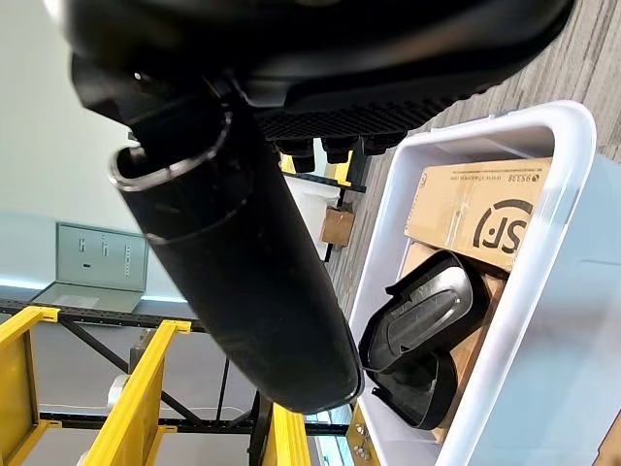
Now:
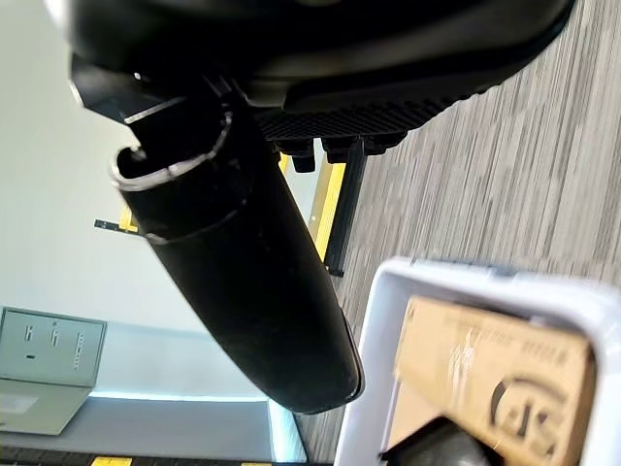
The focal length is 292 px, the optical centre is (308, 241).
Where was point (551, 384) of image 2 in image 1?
[525, 199]
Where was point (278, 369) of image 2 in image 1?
on the gripper
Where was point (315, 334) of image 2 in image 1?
on the gripper
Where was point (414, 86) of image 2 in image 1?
on the gripper
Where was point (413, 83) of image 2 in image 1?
on the gripper
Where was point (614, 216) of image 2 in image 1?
out of view
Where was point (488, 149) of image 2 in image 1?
hidden
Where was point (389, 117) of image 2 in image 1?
on the gripper
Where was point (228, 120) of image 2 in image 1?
on the gripper
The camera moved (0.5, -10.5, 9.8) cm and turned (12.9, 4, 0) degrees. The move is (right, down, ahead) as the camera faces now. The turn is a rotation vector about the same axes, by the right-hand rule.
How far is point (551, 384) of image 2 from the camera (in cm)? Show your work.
Same point in image 1: (525, 199)
Lens distortion: small
Without the rotation = (525, 199) rotated by (-12.9, -4, 0) degrees = (494, 266)
Parallax in y = 266 − 384 = -118 px
Pixels from centre = 266 − 241 = 25 px
Depth = (focal length × move down − pixels from centre × move ahead) ÷ parallax = (292 × (-10.5) − 25 × 9.8) ÷ (-118) = (-3066 − 245) ÷ (-118) = -3311 ÷ (-118) = 28.1 cm
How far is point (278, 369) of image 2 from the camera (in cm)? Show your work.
Same point in image 1: it moves with the camera, so can't triangulate
Depth by eye ≈ 7.8 cm
